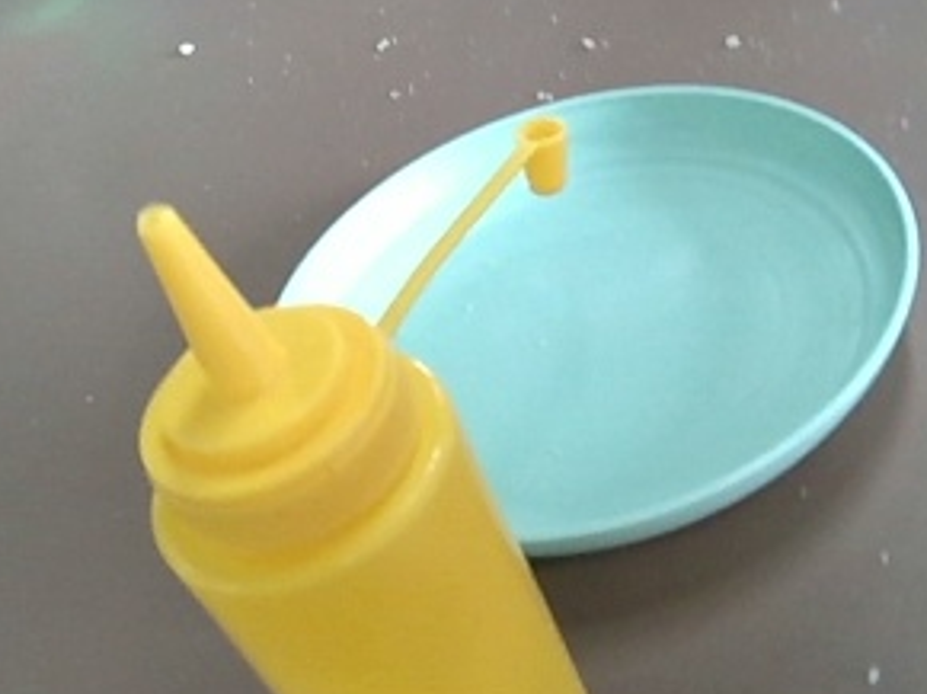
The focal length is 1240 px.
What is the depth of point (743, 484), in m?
0.295
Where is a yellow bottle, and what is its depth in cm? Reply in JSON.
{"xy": [327, 516], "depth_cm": 16.4}
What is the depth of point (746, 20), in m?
0.502
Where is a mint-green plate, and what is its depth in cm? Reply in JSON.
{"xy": [647, 334], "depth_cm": 37.7}
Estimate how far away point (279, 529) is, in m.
0.163
